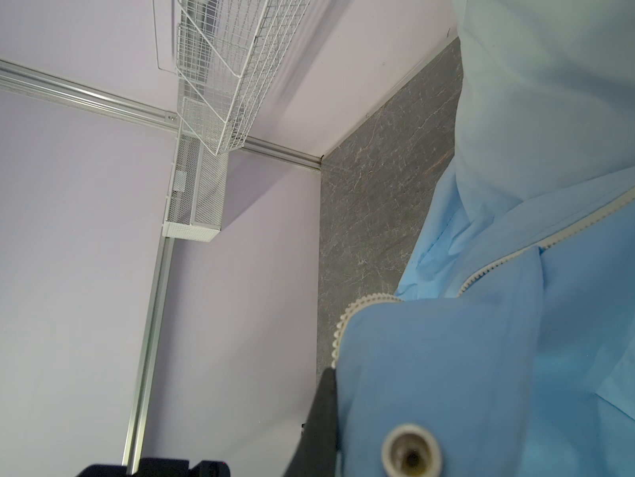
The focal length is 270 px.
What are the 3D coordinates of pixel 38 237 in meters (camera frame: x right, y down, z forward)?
(-0.552, -0.004, 0.586)

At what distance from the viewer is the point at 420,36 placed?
449mm

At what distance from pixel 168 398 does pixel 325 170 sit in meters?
0.64

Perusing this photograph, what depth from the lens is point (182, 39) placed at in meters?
0.46

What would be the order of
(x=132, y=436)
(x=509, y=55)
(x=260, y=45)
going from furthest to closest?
(x=132, y=436) → (x=260, y=45) → (x=509, y=55)

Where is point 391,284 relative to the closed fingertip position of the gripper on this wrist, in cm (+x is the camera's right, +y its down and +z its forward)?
(13.2, 3.1, 39.2)

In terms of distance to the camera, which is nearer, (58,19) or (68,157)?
(58,19)

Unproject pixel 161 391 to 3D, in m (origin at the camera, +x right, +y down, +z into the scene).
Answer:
(-0.331, 0.307, 0.617)

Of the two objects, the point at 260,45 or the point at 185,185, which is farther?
the point at 185,185

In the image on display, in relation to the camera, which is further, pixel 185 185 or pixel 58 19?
pixel 185 185

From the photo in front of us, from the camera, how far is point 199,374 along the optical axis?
65.0 centimetres

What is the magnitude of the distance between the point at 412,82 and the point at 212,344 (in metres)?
0.70

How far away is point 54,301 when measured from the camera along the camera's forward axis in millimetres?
576

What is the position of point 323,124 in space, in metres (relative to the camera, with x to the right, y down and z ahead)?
(0.020, -0.288, 0.713)

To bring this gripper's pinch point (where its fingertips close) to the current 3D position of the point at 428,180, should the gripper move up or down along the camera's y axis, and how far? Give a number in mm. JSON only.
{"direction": "up", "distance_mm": 138}

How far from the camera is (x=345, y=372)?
85 millimetres

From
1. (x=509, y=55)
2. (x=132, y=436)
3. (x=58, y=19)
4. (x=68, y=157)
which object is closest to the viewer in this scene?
(x=509, y=55)

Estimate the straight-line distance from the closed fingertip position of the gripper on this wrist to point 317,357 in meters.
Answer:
0.68

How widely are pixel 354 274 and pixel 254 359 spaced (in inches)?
13.24

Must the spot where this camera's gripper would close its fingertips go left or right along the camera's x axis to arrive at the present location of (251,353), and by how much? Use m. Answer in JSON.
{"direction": "left", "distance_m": 0.169}

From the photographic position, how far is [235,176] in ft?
2.55

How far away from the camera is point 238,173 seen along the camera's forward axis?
0.78 metres

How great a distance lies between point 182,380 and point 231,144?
1.630ft

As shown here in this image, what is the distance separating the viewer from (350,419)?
0.225 ft

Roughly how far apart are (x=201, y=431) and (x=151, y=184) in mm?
544

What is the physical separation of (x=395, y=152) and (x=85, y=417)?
0.76m

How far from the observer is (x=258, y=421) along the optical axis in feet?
2.23
